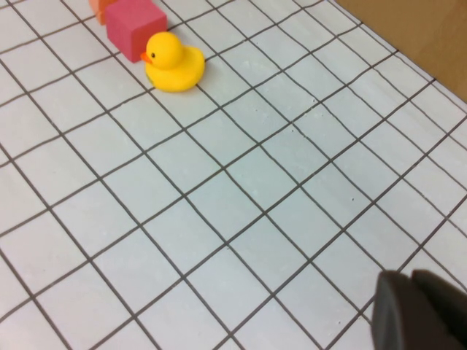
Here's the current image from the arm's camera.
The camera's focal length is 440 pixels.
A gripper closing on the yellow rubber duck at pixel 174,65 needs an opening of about 4.9 cm.
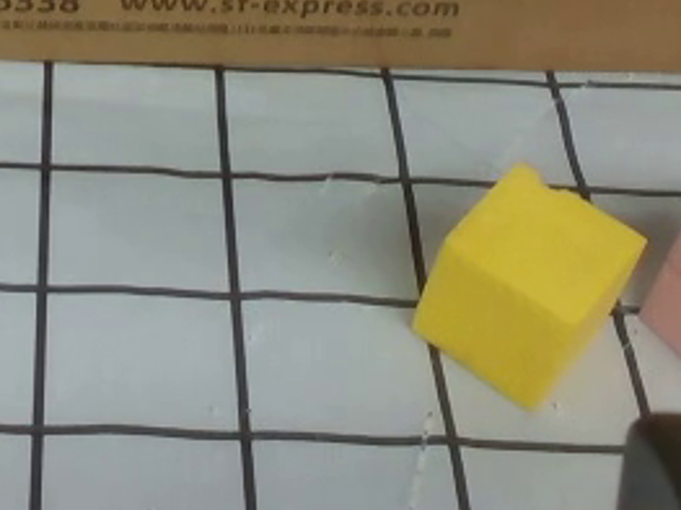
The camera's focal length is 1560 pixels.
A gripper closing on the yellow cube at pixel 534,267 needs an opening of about 3.9 cm.
